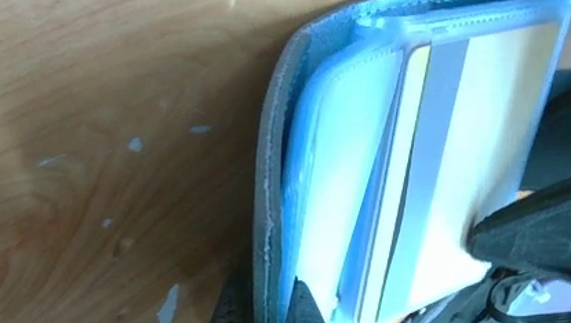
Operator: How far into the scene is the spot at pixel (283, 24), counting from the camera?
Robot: 119 mm.
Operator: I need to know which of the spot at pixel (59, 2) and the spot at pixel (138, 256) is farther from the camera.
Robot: The spot at pixel (138, 256).
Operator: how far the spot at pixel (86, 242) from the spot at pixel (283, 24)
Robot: 56 mm.
